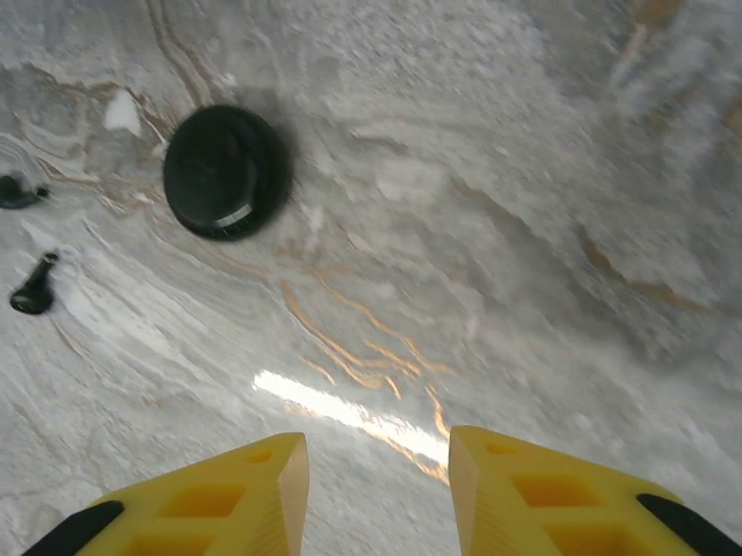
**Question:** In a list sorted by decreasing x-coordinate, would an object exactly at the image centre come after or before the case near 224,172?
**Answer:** before

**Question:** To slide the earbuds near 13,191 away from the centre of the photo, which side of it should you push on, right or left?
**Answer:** right

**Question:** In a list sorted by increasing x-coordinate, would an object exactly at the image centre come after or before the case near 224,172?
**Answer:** after

